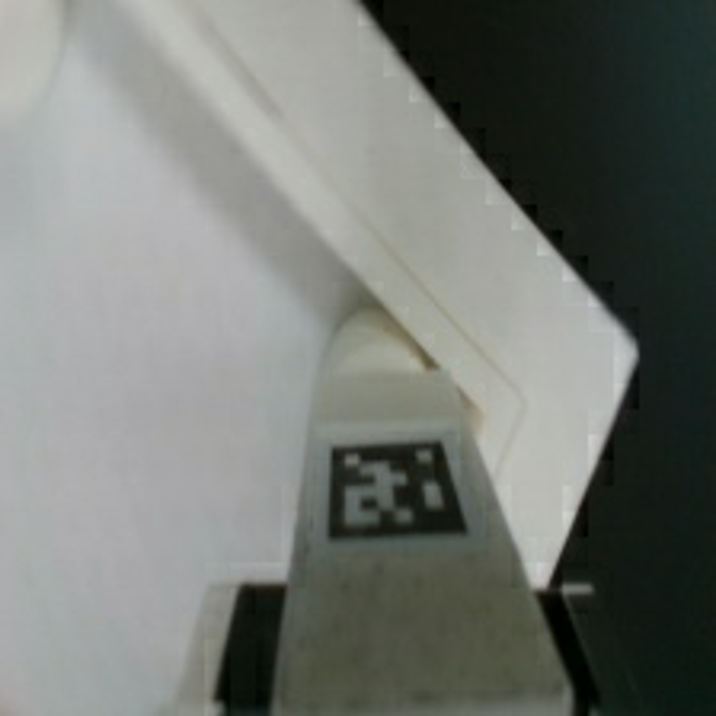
### Point to the panel, then give the depth in cm.
[436, 212], 12 centimeters

